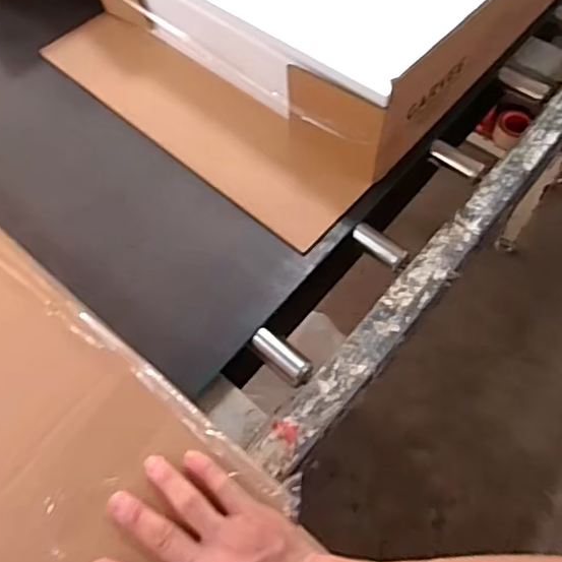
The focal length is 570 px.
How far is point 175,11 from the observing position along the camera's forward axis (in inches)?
32.33

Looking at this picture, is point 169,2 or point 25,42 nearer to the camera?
point 169,2

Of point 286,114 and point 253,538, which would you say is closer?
point 253,538

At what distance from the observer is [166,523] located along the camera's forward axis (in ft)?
1.467

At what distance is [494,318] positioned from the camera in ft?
5.379

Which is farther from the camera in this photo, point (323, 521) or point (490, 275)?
point (490, 275)

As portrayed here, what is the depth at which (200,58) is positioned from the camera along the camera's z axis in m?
0.858

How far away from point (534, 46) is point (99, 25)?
0.759 metres

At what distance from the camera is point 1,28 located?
37.21 inches

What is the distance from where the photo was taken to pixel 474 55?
2.546 ft

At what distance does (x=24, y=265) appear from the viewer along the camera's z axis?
1.858 feet

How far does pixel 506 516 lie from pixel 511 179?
0.879m

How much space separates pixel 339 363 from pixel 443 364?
1.041 meters

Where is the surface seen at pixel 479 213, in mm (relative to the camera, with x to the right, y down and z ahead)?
(268, -95, 774)

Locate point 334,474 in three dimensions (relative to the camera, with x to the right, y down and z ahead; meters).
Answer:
(0.121, 0.427, 1.398)

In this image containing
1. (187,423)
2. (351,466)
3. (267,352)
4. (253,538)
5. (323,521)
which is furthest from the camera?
(351,466)

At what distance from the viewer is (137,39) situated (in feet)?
2.990

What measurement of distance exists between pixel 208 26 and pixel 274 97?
148 mm

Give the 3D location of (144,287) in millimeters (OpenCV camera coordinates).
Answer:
(-178, 3, 753)

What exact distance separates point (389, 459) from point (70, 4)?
4.188 ft

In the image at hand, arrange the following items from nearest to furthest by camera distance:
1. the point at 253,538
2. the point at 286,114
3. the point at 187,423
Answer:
the point at 253,538 → the point at 187,423 → the point at 286,114

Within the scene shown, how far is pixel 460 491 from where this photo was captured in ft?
4.581

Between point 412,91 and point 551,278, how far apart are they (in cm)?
109.1
